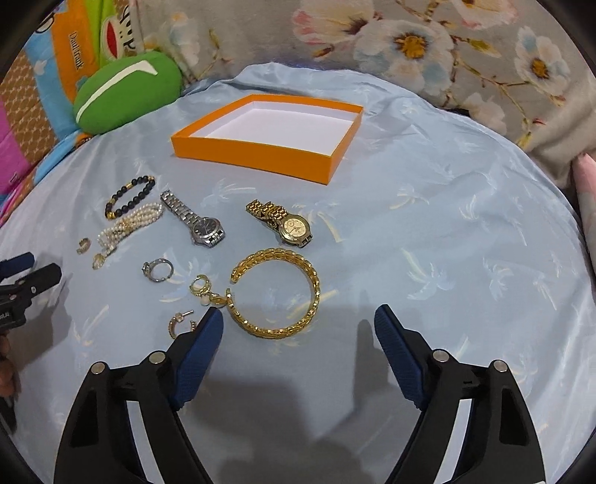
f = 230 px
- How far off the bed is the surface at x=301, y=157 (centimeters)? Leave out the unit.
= 2.3
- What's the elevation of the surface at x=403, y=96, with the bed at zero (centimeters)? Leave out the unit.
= 5.3
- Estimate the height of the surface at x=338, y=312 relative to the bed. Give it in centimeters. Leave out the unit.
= 0.0
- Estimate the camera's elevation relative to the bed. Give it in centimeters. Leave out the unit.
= 12.5
